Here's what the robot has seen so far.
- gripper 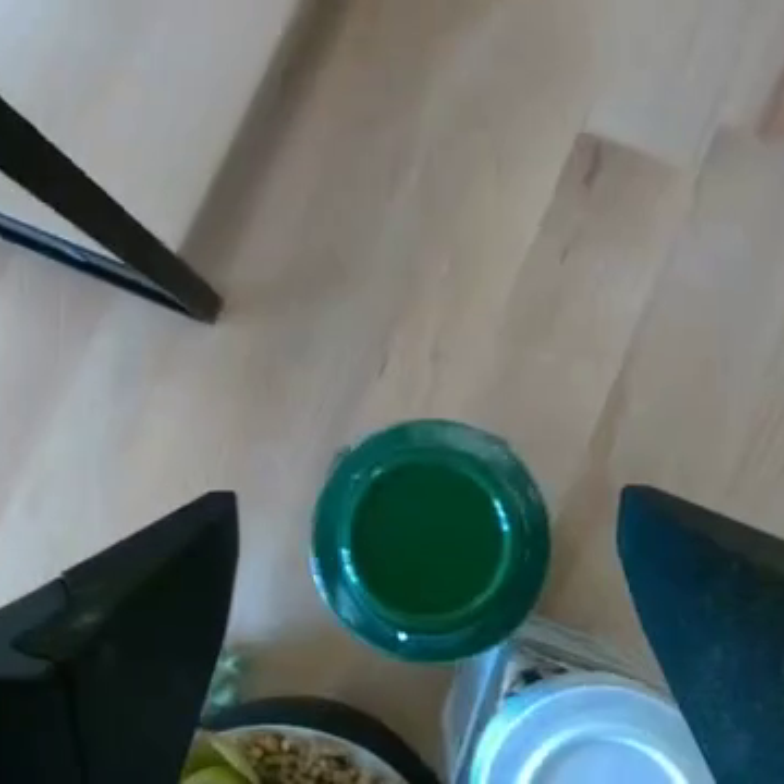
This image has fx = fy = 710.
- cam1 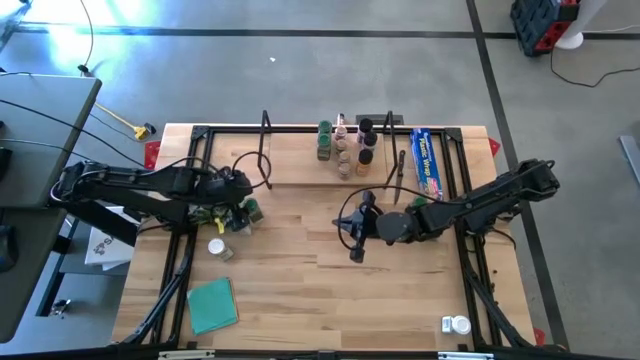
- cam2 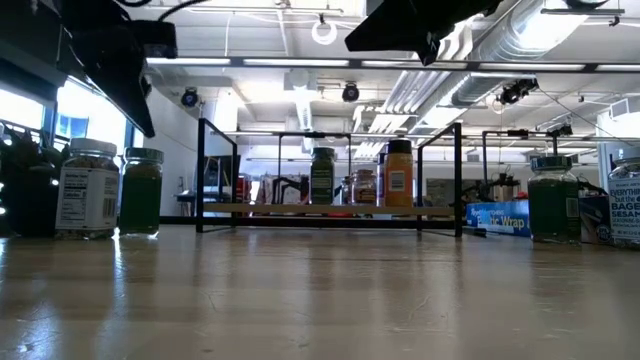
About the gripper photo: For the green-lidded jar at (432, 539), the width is 4.4 centimetres.
